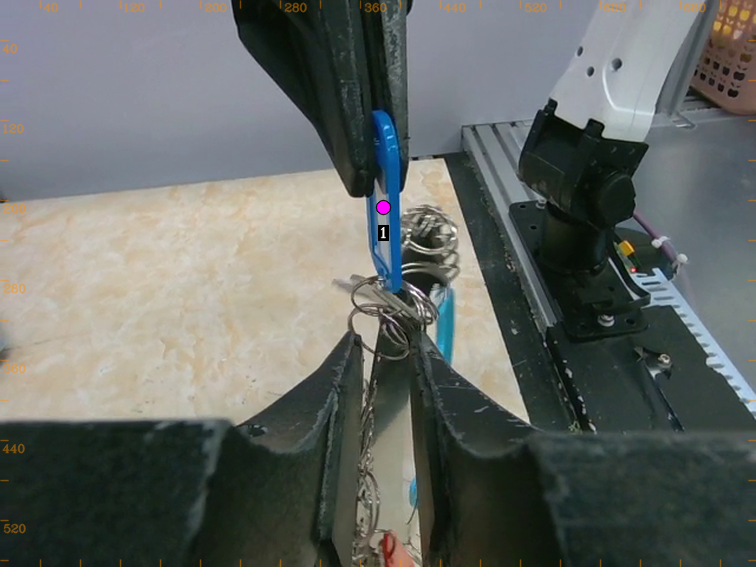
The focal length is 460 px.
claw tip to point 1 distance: 5.3 cm.
